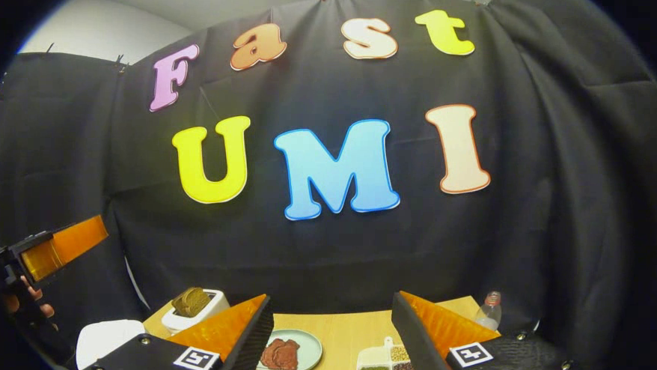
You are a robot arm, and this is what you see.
I'd like the distance from the camera to pixel (170, 67). Round it. Tell me briefly.
=> 73 cm.
distance pixel (190, 47) and pixel (444, 93)
Round it. Tell me briefly.
=> About 101 cm, straight-line.
How far is pixel (316, 46) from where the picture was taken? Round it. Tell me briefly.
=> Roughly 69 cm.
How far from the camera would you say pixel (319, 177) is? Round it. Answer in a sentence.
=> It's 70 cm away.
How far are pixel (316, 46) and pixel (319, 177) from each other? Round it. Tell me briefly.
=> roughly 51 cm
i need the depth for pixel (248, 107)
Round it. Tell me briefly.
=> Close to 72 cm.
